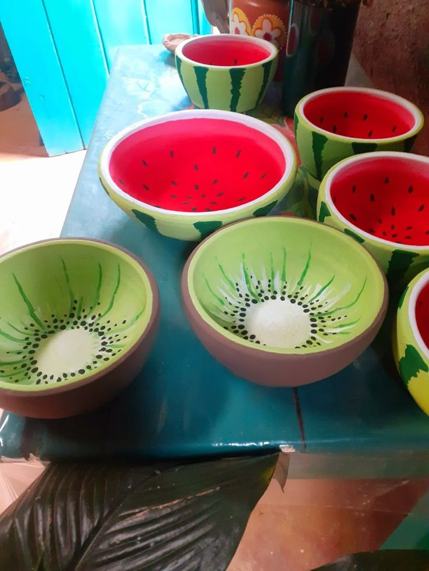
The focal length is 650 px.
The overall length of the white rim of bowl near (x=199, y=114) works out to two hundred seven millimetres.
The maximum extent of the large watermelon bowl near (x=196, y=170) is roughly two hundred eighteen millimetres.
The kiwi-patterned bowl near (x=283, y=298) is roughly one hundred fifty-five millimetres across.
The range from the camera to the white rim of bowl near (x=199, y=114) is seven hundred twenty-eight millimetres.
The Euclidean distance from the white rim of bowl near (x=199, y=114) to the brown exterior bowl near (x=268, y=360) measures three hundred fifty-two millimetres.
